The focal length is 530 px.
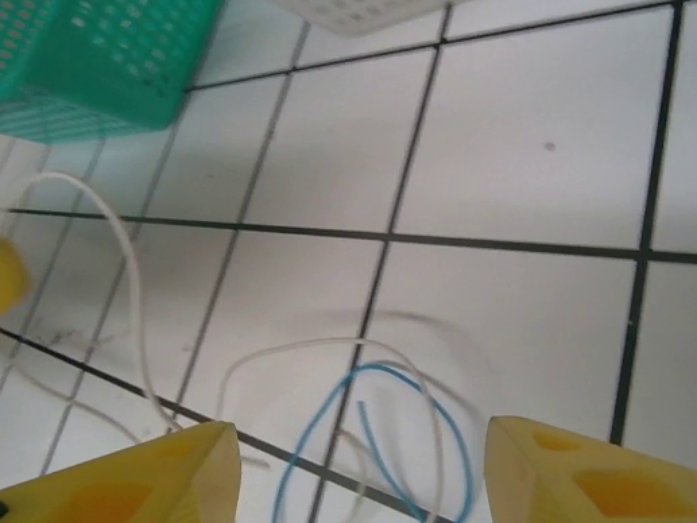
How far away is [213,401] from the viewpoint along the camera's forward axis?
259mm

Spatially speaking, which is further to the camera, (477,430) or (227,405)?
(227,405)

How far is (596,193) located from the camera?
0.19m

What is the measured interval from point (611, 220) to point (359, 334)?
0.11 m

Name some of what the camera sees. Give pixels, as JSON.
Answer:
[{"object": "blue cable", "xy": [371, 365]}]

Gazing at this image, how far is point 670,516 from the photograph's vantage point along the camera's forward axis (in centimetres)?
6.3

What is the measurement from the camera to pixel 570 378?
0.17 metres

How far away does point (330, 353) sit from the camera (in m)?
0.23

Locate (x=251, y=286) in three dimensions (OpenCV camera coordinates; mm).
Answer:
(-49, 13, 271)

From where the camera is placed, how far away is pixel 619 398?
16.2 cm

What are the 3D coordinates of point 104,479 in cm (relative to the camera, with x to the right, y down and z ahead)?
(-3.3, 2.9, 7.1)

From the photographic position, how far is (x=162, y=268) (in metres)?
0.32

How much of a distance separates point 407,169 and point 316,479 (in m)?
0.14

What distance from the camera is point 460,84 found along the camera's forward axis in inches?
9.36

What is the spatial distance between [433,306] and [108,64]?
0.811 ft

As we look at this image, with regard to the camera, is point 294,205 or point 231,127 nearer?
point 294,205

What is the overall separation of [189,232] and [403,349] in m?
0.17

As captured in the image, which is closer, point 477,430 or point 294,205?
point 477,430
